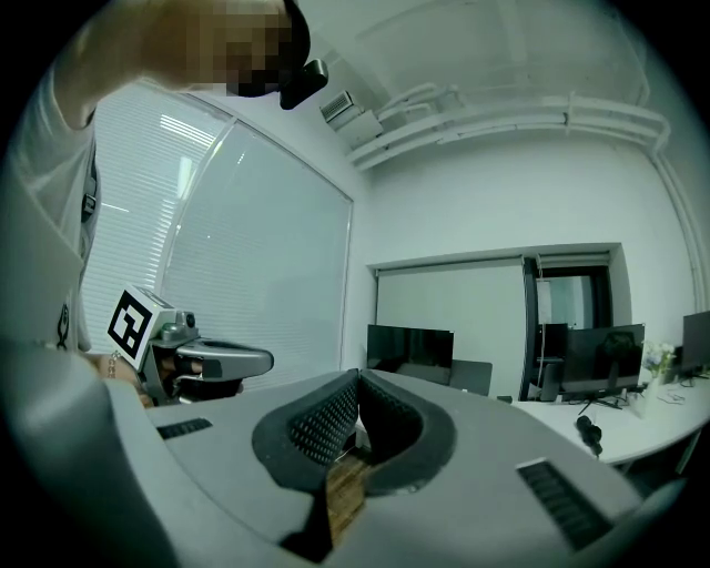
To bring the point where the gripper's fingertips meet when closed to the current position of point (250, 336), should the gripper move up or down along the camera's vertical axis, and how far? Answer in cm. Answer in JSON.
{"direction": "down", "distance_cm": 24.3}

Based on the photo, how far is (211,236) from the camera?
0.72m

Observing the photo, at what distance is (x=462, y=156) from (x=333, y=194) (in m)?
1.40

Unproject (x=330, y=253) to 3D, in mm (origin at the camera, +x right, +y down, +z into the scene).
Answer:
(-233, -282, 1412)

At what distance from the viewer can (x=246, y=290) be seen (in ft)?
2.87

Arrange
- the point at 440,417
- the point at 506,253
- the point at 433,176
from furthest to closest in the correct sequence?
1. the point at 433,176
2. the point at 506,253
3. the point at 440,417

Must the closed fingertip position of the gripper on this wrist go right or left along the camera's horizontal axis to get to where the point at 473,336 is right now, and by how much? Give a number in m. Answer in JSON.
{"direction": "right", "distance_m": 0.950}

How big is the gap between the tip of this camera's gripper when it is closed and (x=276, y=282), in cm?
105.8

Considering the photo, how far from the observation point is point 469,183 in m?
1.25

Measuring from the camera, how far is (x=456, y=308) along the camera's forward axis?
1.30 metres

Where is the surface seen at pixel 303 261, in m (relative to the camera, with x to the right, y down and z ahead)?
(-0.397, -0.185, 1.199)

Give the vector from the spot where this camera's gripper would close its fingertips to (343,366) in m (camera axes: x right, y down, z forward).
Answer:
(-0.119, 0.675, 1.329)

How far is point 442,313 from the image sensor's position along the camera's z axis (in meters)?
1.37

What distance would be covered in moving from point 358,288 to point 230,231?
1184 millimetres

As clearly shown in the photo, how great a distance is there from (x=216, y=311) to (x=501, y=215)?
2070mm

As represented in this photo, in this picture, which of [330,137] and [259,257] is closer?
[259,257]

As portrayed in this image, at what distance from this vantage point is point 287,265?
3.599 ft

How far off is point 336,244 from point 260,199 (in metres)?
0.73

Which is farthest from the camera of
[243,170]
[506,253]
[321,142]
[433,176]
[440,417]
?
[433,176]

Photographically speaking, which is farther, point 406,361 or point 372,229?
point 372,229

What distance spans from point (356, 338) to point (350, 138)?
2202 mm

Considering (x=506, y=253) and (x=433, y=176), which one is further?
(x=433, y=176)

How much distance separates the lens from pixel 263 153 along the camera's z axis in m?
0.91

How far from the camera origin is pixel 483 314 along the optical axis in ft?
3.84

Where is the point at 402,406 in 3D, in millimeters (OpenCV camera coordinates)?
(21, 56, 67)

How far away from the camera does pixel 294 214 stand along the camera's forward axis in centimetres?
113.4
